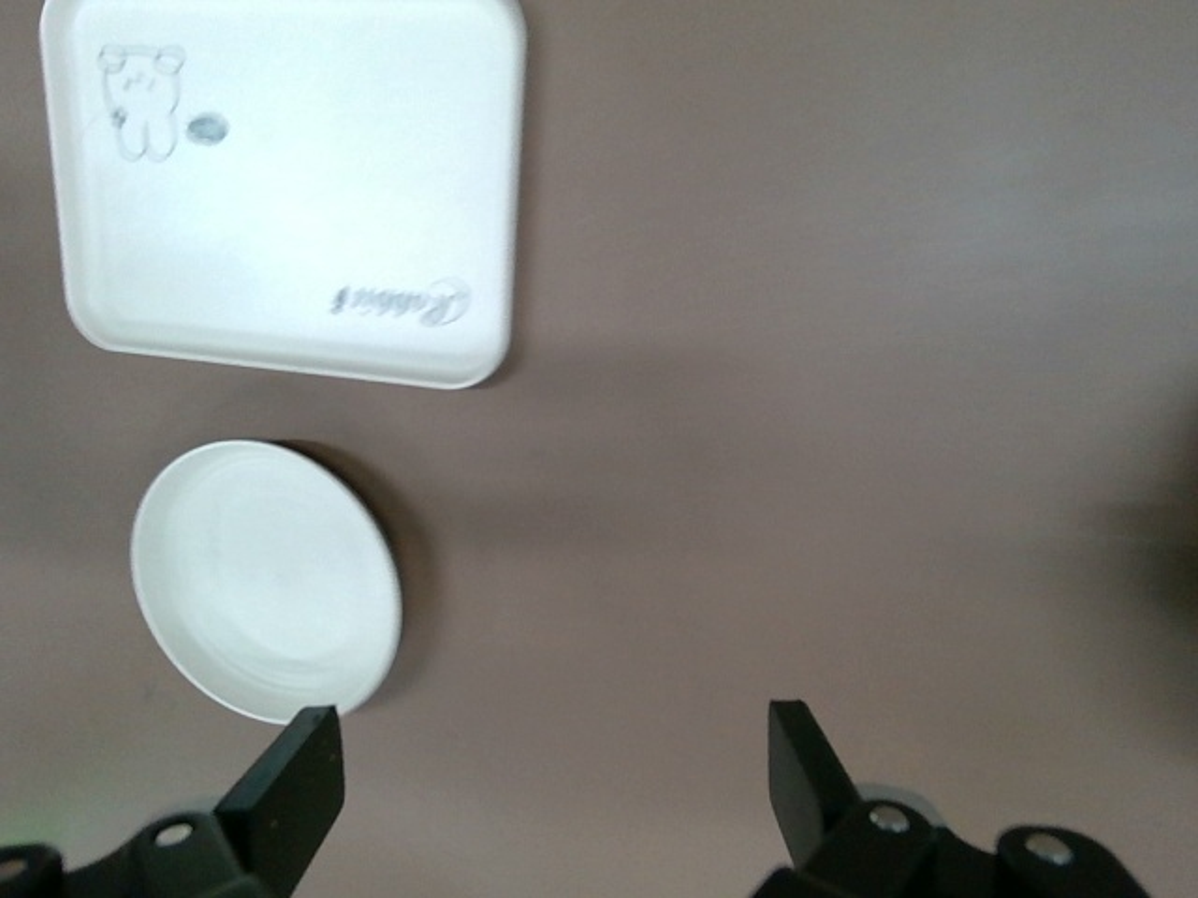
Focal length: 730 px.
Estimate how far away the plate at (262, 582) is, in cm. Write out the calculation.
Physical size ≈ 20.1 cm
Edges: (183, 457), (351, 710)
Apparent size = √((351 − 183)² + (710 − 457)²) = 304 px
Distance = focal length × physical size ÷ apparent size = 730 × 20.1 ÷ 304 = 48.3 cm
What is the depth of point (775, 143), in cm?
37.6
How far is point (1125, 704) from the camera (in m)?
0.401
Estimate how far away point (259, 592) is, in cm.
50.0
